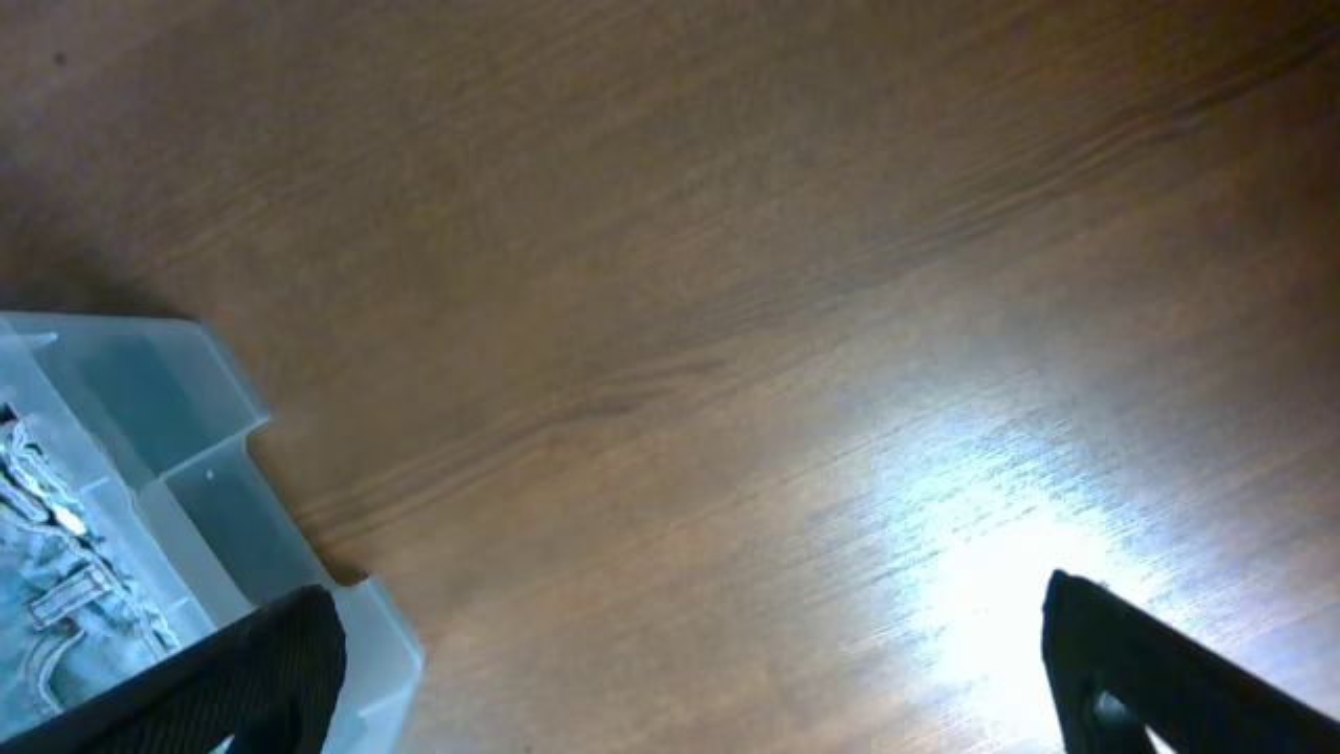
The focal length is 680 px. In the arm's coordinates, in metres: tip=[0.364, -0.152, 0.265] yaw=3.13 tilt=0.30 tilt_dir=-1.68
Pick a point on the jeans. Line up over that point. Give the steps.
Jeans: pixel (86, 631)
Spot straight below the gripper: (651, 372)
Gap right in the image ≈ -0.235 m
Gap up in the image ≈ -0.098 m
Image right, in the arm's axes = (cos(yaw), sin(yaw)) = (cos(3.13), sin(3.13)) = (-1.000, 0.012)
Image up, in the arm's axes = (-sin(yaw), cos(yaw)) = (-0.012, -1.000)
Move = gap right * image right + gap up * image up = -0.235 * (-1.000, 0.012) + (-0.098) * (-0.012, -1.000) = (0.236, 0.095) m
Goal = tip + move = (0.364, -0.152) + (0.236, 0.095) = (0.600, -0.057) m
Distance to move = sqrt(0.236^2 + 0.095^2) = 0.254 m
Lined up before the move (within 0.02 m)? 0.254 >= 0.02, so no
